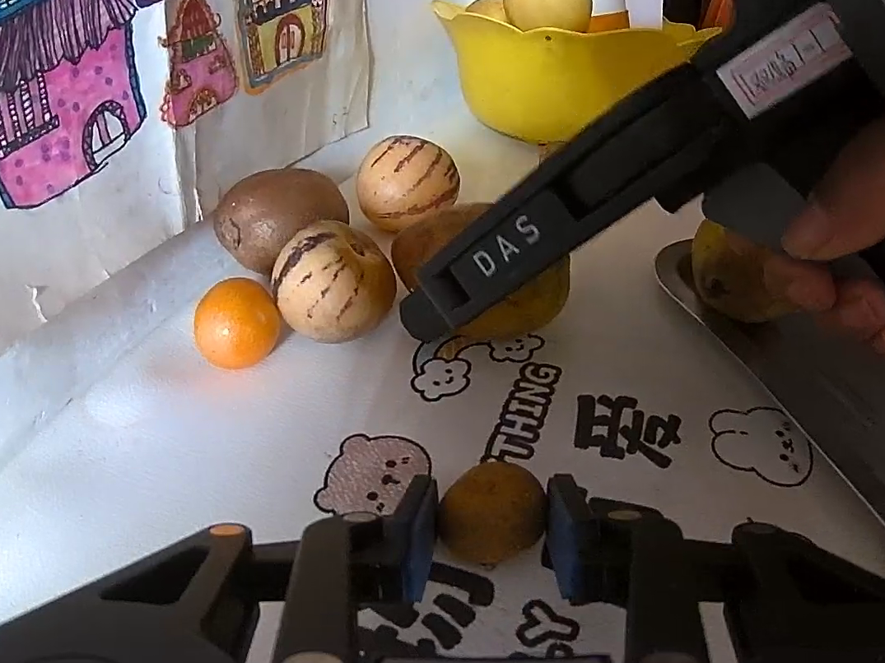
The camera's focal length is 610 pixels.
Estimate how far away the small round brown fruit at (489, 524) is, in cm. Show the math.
Real size ≈ 2.6 cm
Edges: (481, 565), (503, 462)
Size in pixels = √((503 - 481)² + (565 - 462)²) = 105 px
Distance = focal length · real size / size in pixels = 610 · 2.6 / 105 = 15.1 cm
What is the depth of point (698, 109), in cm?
11.6
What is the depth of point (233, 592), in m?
0.078
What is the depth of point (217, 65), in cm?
23.2
